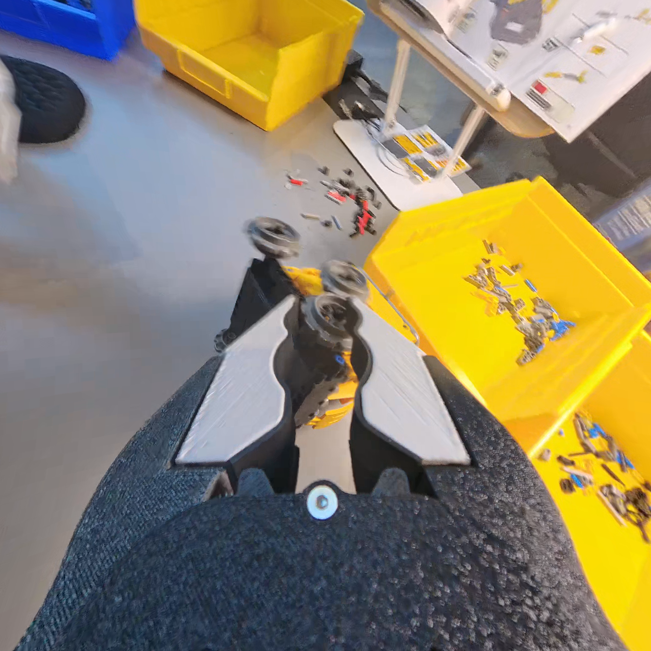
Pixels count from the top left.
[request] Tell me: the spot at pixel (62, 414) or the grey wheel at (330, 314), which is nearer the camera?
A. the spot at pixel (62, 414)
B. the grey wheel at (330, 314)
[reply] B.
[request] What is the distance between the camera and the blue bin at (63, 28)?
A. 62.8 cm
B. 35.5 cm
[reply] B.
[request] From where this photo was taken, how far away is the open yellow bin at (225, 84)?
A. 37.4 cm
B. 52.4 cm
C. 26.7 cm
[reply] A.
